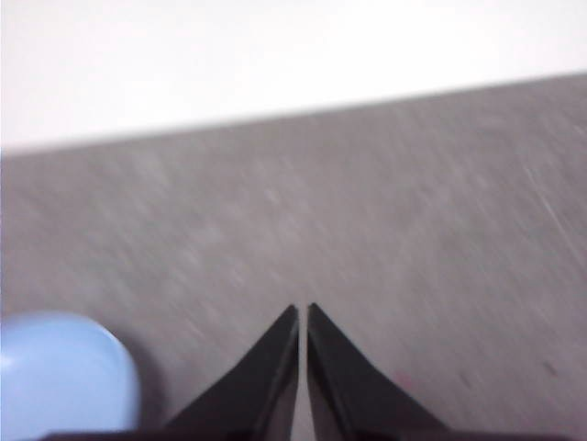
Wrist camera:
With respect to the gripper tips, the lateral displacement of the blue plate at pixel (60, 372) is 18 centimetres left.
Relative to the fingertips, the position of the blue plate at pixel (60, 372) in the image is lower.
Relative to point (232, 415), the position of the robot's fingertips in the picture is higher.
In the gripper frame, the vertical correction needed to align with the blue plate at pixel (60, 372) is 14 centimetres down.
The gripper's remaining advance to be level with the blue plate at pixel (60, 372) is 14 centimetres.
